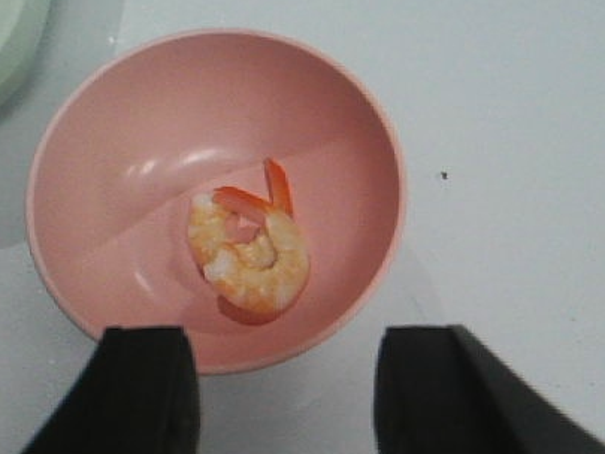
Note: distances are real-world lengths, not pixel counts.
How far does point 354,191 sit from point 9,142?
0.162 m

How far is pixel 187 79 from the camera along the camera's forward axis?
0.299 meters

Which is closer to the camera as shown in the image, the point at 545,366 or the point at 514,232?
the point at 545,366

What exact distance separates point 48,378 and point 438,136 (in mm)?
198

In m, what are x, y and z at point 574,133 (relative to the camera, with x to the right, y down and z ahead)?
(0.123, -0.043, 0.340)

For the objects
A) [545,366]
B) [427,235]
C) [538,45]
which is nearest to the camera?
[545,366]

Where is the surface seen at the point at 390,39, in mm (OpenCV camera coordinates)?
(43, -92, 359)

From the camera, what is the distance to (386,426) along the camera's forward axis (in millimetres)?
107

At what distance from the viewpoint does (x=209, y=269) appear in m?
0.292

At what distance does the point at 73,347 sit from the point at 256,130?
0.118 meters

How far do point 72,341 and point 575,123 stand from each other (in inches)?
9.52

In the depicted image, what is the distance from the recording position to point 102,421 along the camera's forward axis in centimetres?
8.8

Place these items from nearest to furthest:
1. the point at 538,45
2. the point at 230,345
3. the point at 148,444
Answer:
1. the point at 148,444
2. the point at 230,345
3. the point at 538,45

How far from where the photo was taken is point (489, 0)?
369mm

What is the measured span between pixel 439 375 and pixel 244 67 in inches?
8.64

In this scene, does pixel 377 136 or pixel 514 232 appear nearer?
pixel 377 136

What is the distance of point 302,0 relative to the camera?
368 mm

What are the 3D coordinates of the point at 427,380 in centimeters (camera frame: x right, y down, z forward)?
(1.7, 2.0, 10.0)

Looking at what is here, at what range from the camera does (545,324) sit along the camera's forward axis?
0.306 m

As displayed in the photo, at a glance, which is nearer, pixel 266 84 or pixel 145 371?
pixel 145 371

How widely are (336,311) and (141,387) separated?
6.54 inches

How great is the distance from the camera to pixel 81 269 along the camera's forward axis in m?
0.273

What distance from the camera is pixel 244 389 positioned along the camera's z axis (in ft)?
0.965
